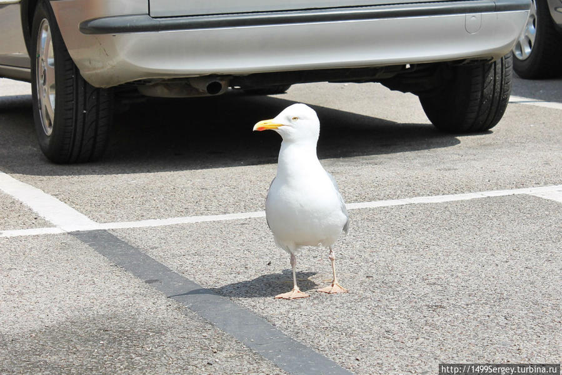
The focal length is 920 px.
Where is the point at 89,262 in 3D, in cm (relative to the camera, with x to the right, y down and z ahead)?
(-74, 29, 355)

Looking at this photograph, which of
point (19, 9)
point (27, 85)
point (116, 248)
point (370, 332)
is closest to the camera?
point (370, 332)

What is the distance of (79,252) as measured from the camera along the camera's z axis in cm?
368

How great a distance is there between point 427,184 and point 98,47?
6.22 feet

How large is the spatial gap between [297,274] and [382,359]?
37.1 inches

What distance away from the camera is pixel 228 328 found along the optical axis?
2.83 m

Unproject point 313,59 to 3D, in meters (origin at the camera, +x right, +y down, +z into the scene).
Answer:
(0.18, -0.71, 5.07)

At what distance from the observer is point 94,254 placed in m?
3.65

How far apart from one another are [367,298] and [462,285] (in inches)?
13.7

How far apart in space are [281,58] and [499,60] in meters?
1.68

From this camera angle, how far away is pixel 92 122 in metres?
5.33

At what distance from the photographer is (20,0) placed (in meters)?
5.84

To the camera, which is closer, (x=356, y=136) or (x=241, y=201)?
(x=241, y=201)

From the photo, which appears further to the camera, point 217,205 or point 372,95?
point 372,95

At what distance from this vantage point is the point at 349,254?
11.9ft

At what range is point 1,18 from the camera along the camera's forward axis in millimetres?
6188

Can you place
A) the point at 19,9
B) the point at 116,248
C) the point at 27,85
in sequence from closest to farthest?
the point at 116,248 < the point at 19,9 < the point at 27,85

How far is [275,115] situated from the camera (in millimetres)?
7352

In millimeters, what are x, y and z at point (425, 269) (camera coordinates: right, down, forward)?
(527, 300, 3350)

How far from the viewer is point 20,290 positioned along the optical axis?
3229 mm

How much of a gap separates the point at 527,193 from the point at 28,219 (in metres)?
2.37

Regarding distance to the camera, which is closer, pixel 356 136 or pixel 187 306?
pixel 187 306

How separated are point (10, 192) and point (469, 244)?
2437mm
